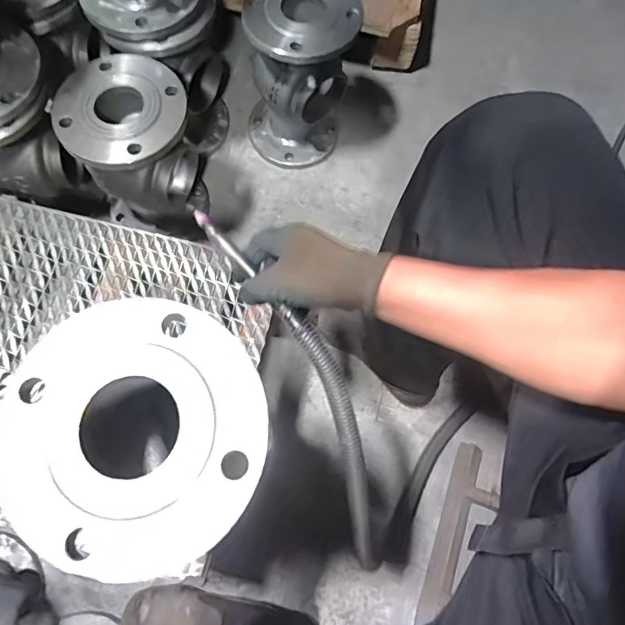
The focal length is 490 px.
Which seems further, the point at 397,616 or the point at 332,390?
the point at 397,616

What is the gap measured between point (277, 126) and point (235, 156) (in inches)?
4.00

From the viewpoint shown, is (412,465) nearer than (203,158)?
Yes

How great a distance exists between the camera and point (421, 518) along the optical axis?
0.772m

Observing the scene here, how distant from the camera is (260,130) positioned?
37.14 inches

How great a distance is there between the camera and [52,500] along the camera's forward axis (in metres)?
0.293

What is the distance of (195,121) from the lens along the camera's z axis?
939 mm

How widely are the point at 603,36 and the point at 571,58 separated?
0.574 feet

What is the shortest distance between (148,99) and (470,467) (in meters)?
0.713

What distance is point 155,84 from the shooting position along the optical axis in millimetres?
640

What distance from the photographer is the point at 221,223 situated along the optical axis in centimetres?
89.3

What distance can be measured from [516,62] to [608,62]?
0.212 metres

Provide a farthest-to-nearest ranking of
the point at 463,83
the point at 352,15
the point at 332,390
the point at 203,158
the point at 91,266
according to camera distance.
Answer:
1. the point at 463,83
2. the point at 203,158
3. the point at 352,15
4. the point at 91,266
5. the point at 332,390

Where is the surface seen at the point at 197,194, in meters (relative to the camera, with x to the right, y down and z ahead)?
(-0.215, -0.219, 0.888)

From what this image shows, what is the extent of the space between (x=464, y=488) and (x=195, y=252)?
1.745ft

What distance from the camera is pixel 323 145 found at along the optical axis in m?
0.945

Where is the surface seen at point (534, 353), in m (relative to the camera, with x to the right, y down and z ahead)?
(0.167, 0.030, 0.390)

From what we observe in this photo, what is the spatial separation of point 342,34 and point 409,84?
370 mm

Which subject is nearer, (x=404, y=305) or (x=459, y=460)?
(x=404, y=305)

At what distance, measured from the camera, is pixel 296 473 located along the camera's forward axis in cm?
76.1

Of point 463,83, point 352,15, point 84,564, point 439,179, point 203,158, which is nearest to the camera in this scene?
point 84,564

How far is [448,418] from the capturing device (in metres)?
0.808

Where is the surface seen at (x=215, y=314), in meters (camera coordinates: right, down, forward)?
(-0.129, 0.001, 0.632)
